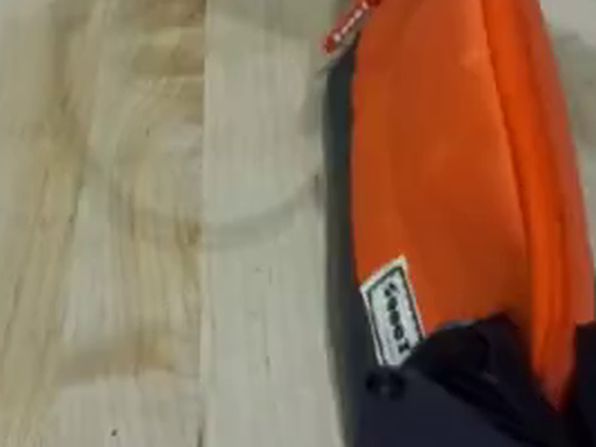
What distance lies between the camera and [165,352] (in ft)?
0.894

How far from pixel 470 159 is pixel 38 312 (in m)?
0.155

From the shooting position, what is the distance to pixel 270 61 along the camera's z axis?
0.371 m

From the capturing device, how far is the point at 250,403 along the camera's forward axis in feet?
0.862

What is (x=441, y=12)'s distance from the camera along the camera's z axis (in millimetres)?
249

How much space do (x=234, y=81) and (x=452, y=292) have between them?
0.179 metres

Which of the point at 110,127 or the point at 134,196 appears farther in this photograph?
the point at 110,127

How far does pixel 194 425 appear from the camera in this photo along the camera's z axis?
0.257 metres

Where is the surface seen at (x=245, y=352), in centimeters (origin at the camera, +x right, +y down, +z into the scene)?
(-1.8, 4.4, 27.5)

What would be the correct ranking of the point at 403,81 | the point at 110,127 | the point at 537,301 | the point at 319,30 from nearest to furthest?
the point at 537,301 < the point at 403,81 < the point at 110,127 < the point at 319,30

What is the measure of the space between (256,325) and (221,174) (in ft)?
0.235

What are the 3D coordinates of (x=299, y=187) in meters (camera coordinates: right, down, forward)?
(0.001, -0.014, 0.324)

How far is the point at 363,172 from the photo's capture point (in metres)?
0.259

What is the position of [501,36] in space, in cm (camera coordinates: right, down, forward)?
(5.8, -5.3, 23.0)

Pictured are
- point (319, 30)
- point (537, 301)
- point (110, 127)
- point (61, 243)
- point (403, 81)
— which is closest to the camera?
point (537, 301)

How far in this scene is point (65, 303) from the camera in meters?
0.282

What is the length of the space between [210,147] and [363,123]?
0.278 ft

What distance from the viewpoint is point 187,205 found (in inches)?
12.36

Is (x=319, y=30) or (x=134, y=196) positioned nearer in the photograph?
(x=134, y=196)

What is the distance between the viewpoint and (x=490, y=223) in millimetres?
210

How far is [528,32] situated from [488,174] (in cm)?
4.7

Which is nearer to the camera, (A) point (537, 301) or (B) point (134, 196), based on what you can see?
(A) point (537, 301)

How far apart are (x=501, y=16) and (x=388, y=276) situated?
0.082m
